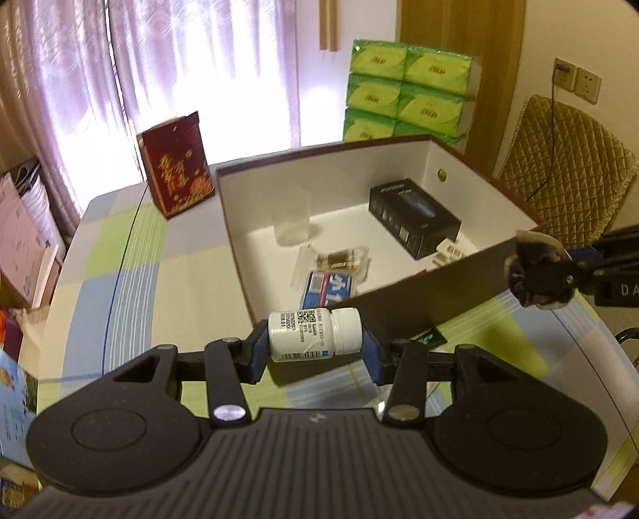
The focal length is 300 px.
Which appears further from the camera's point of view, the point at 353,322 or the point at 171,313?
the point at 171,313

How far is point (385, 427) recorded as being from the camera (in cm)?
5.7

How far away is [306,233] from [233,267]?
11.4 cm

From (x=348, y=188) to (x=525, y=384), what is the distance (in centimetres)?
41.7

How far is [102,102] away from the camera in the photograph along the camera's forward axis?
38.45 inches

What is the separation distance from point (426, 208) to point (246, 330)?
295 millimetres

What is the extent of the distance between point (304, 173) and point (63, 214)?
60.86 inches

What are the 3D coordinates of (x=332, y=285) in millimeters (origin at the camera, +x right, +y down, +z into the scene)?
(16, 33, 329)

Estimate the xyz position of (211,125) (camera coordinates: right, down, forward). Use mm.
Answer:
(-515, -633, 1282)

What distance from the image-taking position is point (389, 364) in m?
0.10

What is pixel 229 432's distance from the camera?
5.4cm

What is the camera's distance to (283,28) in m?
1.04

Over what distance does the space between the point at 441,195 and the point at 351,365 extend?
322mm

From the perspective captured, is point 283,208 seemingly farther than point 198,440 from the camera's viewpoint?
Yes

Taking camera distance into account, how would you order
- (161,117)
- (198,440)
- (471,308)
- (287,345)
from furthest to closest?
(161,117) → (471,308) → (287,345) → (198,440)

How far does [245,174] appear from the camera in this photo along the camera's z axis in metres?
0.38

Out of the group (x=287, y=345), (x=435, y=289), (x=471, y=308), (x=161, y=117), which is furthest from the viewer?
(x=161, y=117)

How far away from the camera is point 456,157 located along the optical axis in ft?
1.30

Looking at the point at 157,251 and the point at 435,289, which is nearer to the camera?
the point at 435,289

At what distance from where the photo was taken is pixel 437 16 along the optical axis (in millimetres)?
503

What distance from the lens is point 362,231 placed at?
17.41 inches

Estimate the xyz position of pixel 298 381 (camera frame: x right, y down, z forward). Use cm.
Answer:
(-1.9, 12.8, 28.4)

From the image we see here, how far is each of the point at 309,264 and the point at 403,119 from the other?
37.9 centimetres
